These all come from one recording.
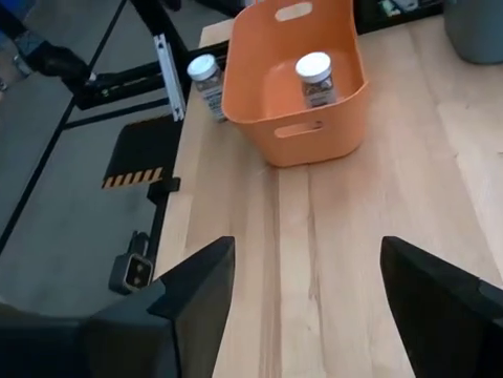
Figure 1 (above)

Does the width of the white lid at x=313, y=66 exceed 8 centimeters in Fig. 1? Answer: No
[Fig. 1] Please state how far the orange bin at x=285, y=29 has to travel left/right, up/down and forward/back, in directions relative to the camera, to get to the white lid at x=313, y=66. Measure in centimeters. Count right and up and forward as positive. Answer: +3.1, -11.6, -14.6
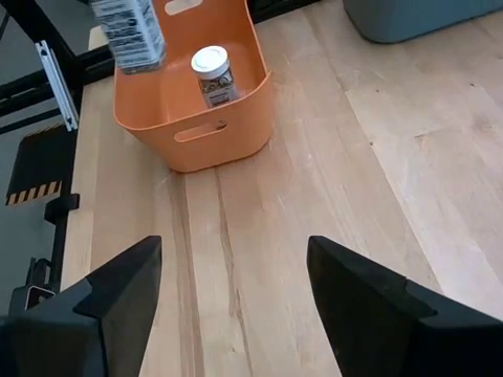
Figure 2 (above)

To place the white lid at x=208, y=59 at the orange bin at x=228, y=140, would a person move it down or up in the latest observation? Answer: down
